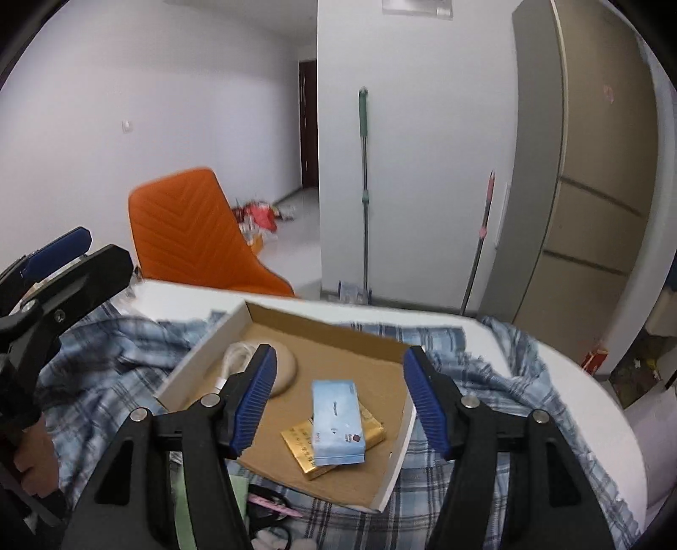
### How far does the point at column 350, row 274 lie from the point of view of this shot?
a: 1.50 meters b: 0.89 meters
a

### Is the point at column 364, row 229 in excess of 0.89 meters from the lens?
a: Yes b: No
a

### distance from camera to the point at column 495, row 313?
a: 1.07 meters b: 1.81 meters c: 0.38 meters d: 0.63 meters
a

